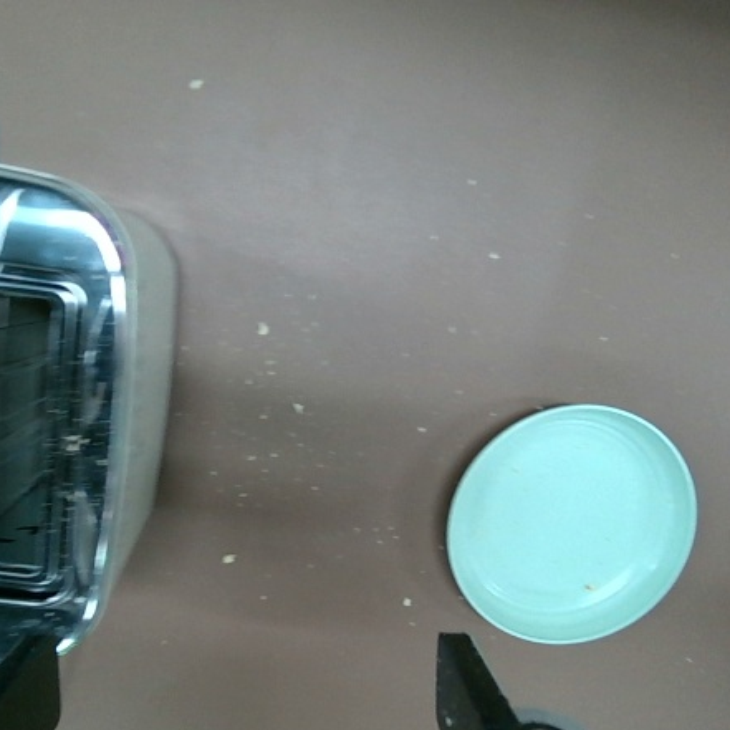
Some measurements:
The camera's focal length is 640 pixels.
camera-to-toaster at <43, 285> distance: 0.291m
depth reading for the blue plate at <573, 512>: 0.518m
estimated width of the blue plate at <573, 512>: 0.199m
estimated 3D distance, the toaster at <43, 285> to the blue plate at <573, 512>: 0.434m
